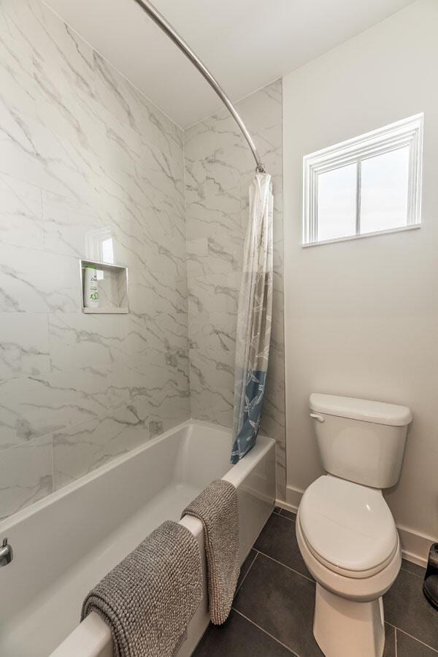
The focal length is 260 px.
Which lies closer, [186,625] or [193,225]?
[186,625]

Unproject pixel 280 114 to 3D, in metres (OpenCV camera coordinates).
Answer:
(0.36, -1.24, 1.50)

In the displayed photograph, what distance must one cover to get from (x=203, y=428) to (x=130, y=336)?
863 millimetres

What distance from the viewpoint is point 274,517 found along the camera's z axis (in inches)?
62.6

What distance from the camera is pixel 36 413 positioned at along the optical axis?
3.75 feet

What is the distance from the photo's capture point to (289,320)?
155 cm

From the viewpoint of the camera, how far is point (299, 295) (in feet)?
4.95

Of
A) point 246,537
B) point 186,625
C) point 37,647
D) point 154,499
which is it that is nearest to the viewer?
point 186,625

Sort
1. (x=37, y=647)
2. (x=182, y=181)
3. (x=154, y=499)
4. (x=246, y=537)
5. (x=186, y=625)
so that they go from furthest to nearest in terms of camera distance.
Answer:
(x=182, y=181) > (x=154, y=499) > (x=246, y=537) > (x=37, y=647) > (x=186, y=625)

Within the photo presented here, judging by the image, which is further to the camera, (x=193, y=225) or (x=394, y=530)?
(x=193, y=225)

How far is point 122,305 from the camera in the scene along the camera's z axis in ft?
5.05

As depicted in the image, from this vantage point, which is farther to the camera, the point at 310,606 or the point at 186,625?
the point at 310,606

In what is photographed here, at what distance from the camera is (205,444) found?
1.83 m

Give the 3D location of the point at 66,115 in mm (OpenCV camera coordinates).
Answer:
(-724, -1013, 1229)

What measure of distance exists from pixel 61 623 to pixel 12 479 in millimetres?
579

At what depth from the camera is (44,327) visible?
3.83ft

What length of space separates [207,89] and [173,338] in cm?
157

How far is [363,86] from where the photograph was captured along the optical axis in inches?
50.1

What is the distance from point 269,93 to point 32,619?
2785 millimetres

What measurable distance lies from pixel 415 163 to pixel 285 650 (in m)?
2.12

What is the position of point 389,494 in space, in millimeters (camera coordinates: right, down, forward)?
(878, 855, 1330)

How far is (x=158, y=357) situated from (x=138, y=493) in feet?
2.67

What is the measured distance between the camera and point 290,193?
150cm
